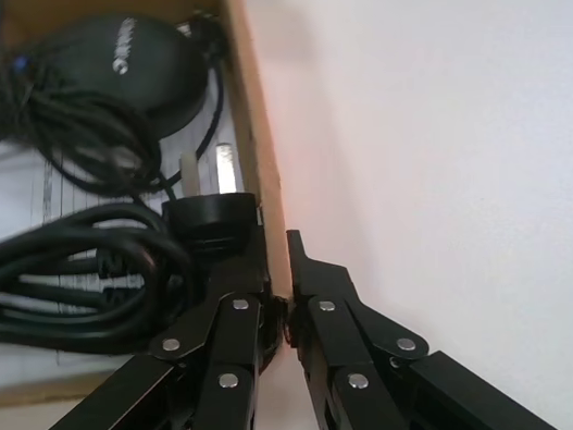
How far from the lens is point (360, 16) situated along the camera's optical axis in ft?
0.822

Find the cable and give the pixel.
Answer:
(3, 287)

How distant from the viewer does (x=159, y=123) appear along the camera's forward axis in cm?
19.6

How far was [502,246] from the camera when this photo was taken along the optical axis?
199mm

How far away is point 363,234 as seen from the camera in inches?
8.13

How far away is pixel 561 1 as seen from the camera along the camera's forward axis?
0.240m

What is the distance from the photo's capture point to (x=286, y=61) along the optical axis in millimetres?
245

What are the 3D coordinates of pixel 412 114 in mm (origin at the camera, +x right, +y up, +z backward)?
(58, 46, -226)

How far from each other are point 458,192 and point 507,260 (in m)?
0.035

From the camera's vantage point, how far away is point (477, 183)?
0.210 metres

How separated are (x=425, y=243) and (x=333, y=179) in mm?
49

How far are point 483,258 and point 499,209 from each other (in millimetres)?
23

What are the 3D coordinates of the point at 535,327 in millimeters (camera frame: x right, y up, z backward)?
(95, -43, -186)

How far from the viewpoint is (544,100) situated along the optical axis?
0.222 metres
